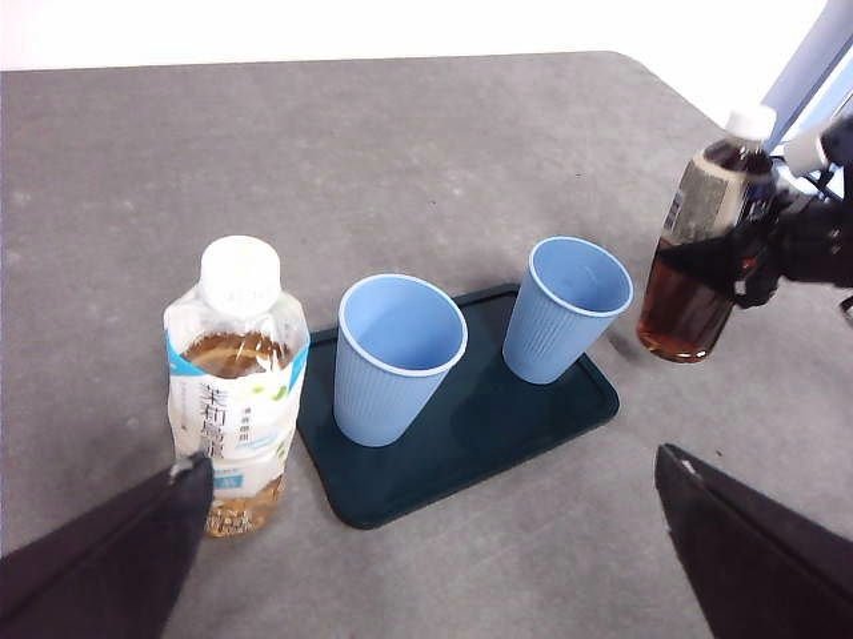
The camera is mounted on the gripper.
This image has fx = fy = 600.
Question: Ignoring left-right and up-down, how far ahead of the fingers along the approach axis is the bottle near (x=685, y=314), in inches? Use a full sentence.
Answer: The along-axis distance from the fingertips to the bottle near (x=685, y=314) works out to 15 inches.

Question: Must the jaws be moved left so they line up with the bottle near (x=685, y=314)? (yes/no)
Answer: no

